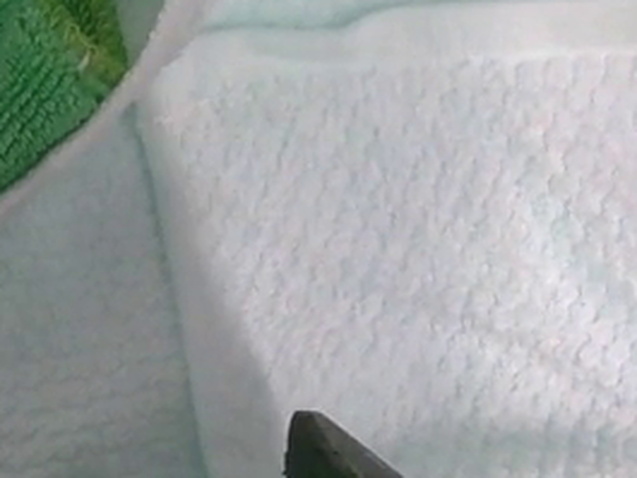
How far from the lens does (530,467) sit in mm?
172

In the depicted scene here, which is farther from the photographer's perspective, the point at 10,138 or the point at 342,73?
the point at 342,73

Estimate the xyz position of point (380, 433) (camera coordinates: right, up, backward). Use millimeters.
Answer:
(11, -35, -171)

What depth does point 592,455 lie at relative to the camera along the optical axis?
0.177m

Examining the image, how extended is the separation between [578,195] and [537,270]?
0.015 meters

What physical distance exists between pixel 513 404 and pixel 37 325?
0.086 m

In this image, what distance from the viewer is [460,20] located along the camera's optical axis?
0.179 metres

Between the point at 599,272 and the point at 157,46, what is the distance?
97mm

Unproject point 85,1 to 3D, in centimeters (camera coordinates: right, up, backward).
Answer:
(-3.6, 3.7, -14.3)

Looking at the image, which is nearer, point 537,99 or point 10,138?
point 10,138

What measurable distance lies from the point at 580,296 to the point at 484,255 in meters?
0.020

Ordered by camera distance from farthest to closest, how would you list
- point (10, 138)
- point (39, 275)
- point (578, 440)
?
point (578, 440), point (39, 275), point (10, 138)

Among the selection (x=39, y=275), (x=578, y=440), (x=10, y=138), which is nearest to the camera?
(x=10, y=138)

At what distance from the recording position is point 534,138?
0.180m

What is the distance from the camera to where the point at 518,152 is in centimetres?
18.0

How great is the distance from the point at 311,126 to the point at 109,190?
1.48 inches

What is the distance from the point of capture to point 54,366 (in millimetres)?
157

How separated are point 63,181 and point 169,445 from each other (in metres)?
0.050

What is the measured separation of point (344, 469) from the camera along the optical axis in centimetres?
11.6

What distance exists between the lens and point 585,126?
7.19 inches

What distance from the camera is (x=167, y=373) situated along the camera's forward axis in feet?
0.535

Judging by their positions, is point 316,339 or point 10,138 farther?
point 316,339

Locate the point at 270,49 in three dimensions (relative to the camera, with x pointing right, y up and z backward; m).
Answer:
(-0.009, 0.033, -0.170)
